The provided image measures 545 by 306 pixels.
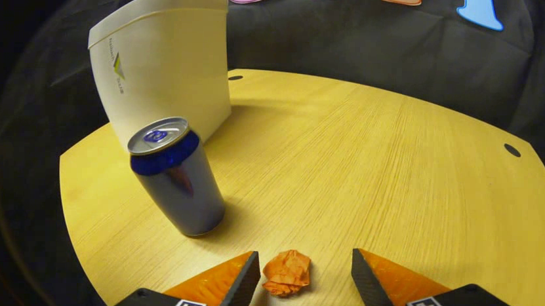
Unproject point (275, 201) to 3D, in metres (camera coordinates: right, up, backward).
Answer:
(0.002, -0.055, -0.214)

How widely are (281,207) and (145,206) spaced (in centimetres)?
17.0

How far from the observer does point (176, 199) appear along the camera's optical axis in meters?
0.153

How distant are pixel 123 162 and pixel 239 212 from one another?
0.909 ft

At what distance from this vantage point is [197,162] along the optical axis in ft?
0.513

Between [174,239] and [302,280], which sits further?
[174,239]

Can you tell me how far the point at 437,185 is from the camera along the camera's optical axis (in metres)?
0.209

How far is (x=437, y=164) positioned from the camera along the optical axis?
0.245 m

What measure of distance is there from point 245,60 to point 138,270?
87.0cm

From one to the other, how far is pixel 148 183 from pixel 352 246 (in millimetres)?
174

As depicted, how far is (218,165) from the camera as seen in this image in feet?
0.910

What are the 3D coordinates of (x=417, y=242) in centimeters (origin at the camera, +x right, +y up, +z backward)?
(13.2, -8.9, -14.9)

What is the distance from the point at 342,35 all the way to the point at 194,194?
0.664 m

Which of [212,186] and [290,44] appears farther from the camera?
[290,44]

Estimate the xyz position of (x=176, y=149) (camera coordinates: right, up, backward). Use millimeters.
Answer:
(-67, 5, -140)

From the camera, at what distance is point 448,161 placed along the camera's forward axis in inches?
9.83

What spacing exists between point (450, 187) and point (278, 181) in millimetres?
220

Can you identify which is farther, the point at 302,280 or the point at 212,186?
the point at 212,186

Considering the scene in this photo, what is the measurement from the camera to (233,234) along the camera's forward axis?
0.183 m

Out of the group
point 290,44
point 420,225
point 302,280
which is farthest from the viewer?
point 290,44

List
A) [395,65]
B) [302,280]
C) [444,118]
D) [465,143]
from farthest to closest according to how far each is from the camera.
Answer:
1. [395,65]
2. [444,118]
3. [465,143]
4. [302,280]

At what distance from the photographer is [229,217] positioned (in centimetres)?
20.2

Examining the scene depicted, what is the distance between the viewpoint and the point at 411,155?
0.264 meters
